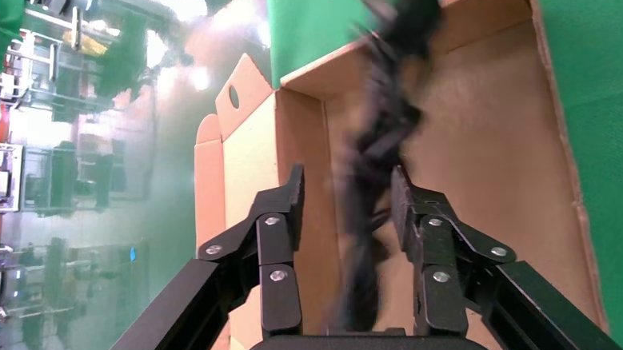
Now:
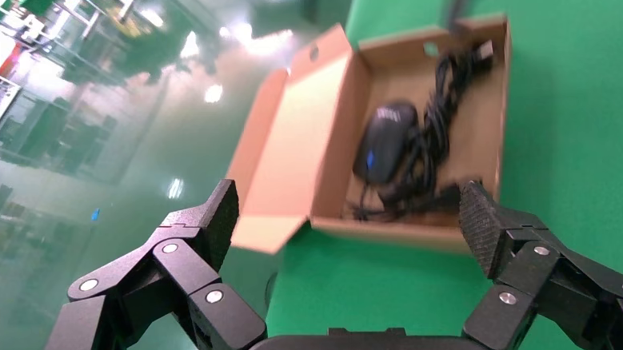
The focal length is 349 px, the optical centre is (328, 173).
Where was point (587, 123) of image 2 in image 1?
out of view
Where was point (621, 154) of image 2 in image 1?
out of view
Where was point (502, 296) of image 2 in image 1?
on the gripper
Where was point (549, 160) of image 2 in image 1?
out of view
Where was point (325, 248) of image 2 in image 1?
out of view
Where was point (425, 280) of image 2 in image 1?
out of view
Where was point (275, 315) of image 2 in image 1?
out of view
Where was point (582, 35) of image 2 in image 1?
out of view
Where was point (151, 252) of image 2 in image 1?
on the gripper
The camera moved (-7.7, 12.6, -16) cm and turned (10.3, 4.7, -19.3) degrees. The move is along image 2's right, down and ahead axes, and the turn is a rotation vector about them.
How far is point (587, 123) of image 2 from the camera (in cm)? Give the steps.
In image 1: out of view, so can't triangulate
Depth by eye ≈ 31.5 cm
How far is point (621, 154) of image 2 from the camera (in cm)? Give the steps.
In image 1: out of view, so can't triangulate
Depth by eye ≈ 29.2 cm
